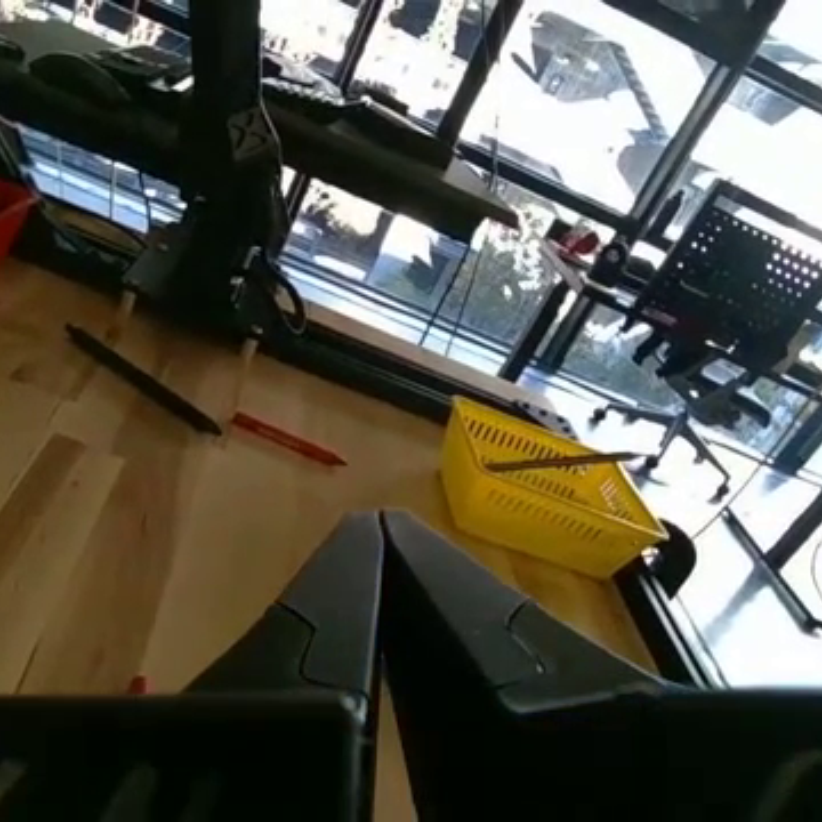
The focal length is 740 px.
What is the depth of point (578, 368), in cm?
355.6
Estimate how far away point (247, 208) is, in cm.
60.6
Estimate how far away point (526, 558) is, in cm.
52.1
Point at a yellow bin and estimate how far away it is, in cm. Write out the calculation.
Location: (567, 514)
Edges: (444, 457), (662, 540)
Size in pixels = sqrt((662 - 444)^2 + (540 - 457)^2) = 233 px
Physical size: about 15.9 cm
Depth = focal length * physical size / size in pixels = 740 * 15.9 / 233 = 50.5 cm
